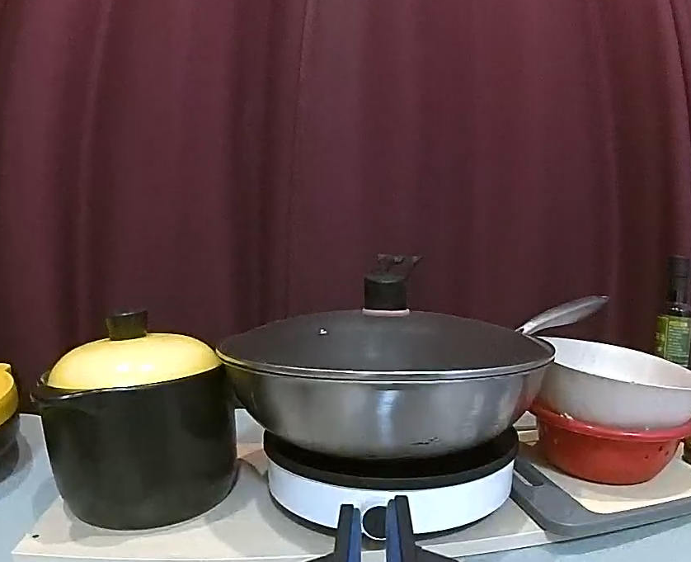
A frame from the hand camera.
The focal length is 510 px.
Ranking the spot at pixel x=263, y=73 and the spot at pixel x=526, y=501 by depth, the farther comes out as the spot at pixel x=263, y=73.
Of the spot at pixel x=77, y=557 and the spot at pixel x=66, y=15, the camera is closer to the spot at pixel x=77, y=557.
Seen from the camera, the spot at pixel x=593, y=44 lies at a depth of 869 mm.
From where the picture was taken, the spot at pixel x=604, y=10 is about 847 mm away.
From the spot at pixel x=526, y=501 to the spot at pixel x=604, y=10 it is 963 mm.
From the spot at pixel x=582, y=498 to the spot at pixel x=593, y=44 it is 876 mm.
